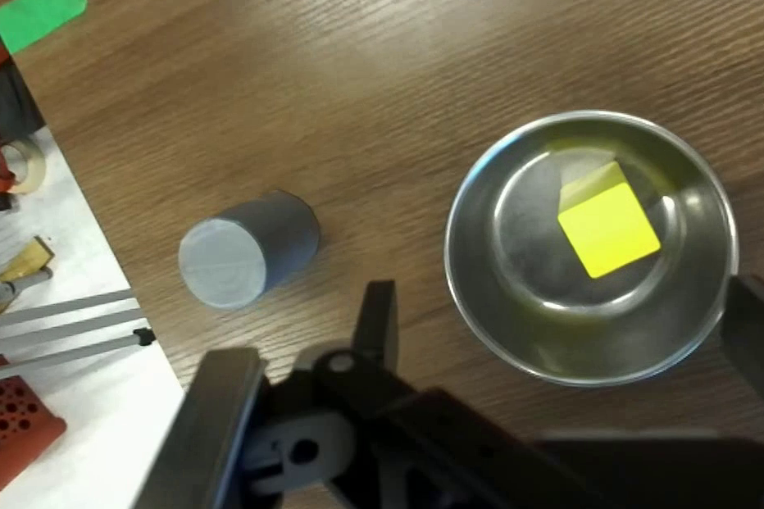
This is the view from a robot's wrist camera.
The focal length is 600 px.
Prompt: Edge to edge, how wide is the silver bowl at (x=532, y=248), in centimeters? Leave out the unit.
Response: 12.2

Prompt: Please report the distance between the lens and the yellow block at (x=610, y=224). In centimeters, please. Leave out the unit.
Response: 24.1

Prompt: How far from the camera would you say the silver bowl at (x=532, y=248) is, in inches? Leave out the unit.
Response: 12.3

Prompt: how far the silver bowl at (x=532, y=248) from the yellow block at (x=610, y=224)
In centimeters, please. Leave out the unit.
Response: 7.5

